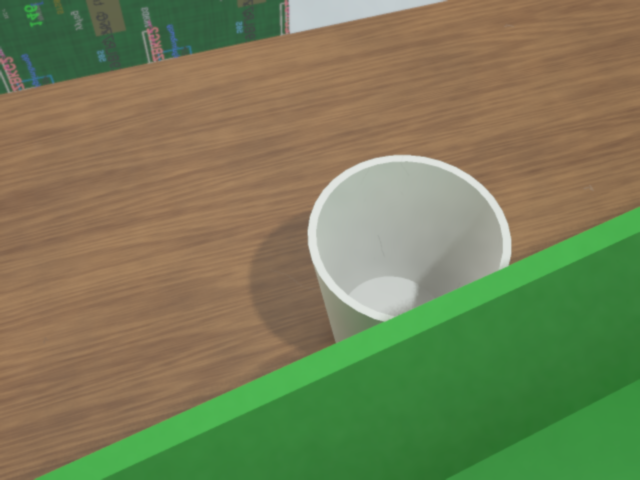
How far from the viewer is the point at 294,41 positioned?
47.6 centimetres

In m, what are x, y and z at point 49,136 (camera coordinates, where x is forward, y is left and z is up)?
(0.435, 0.143, 0.055)

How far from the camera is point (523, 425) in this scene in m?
0.324

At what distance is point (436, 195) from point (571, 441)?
0.119 m

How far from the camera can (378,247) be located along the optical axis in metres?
0.370

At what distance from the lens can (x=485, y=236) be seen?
0.329m

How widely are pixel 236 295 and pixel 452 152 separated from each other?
0.139m

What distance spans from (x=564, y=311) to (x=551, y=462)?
138 mm

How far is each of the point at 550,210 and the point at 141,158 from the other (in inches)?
8.33

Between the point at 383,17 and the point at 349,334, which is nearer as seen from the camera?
the point at 349,334

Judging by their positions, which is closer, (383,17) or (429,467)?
(429,467)

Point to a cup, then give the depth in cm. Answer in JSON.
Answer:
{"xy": [401, 239], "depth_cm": 36.7}

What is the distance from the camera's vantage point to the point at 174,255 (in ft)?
1.299

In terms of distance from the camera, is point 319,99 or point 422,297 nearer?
point 422,297

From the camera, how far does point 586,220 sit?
1.348 ft

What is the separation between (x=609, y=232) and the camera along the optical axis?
0.203 m

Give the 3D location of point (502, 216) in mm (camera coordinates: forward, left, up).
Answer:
(318, -71, 9)

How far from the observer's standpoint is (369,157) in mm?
430
